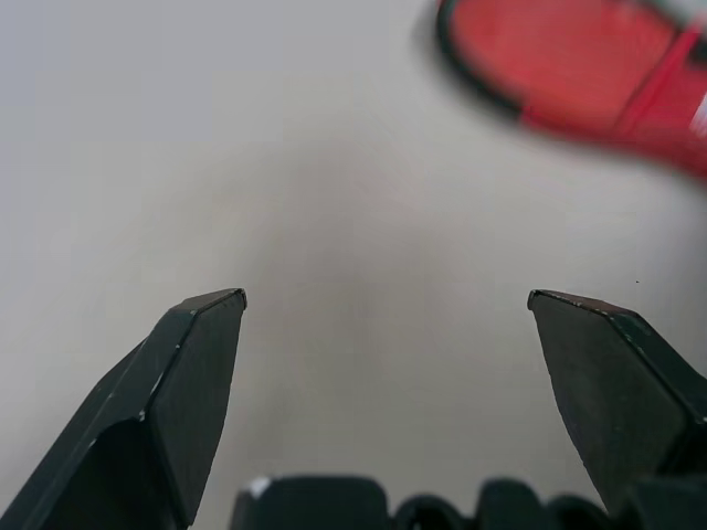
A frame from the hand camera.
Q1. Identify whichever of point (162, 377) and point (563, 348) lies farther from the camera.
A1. Farther: point (563, 348)

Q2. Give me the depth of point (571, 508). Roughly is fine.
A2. Its depth is about 6 cm.

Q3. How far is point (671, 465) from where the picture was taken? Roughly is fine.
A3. Looks like 6 cm.

